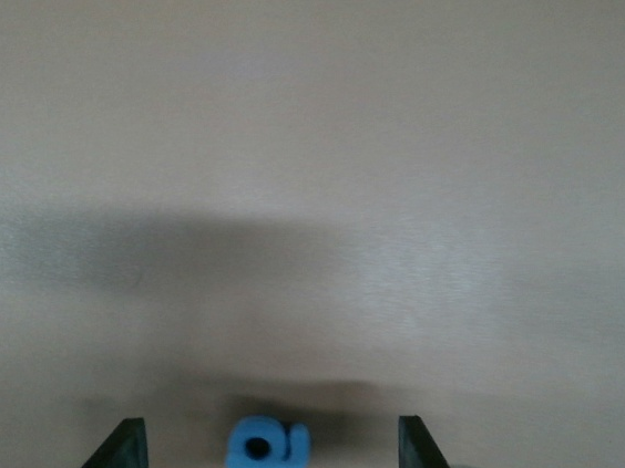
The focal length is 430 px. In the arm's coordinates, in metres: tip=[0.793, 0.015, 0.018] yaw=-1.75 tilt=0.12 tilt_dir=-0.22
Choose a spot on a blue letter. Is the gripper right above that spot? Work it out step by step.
Blue letter: at (265, 449)
Where the gripper would land: (274, 416)
Gap right in the image ≈ -0.005 m
Gap up in the image ≈ -0.014 m
Image right, in the arm's axes = (cos(yaw), sin(yaw)) = (cos(-1.75), sin(-1.75)) = (-0.178, -0.984)
Image up, in the arm's axes = (-sin(yaw), cos(yaw)) = (0.984, -0.178)
Move = gap right · image right + gap up · image up = -0.005 · (-0.178, -0.984) + (-0.014) · (0.984, -0.178) = (-0.013, 0.007) m
Target = tip + move = (0.793, 0.015) + (-0.013, 0.007) = (0.780, 0.022) m
Length of the move = √((-0.013)² + 0.007²) = 0.015 m
Lined up (within 0.02 m)? 0.015 < 0.02, so yes
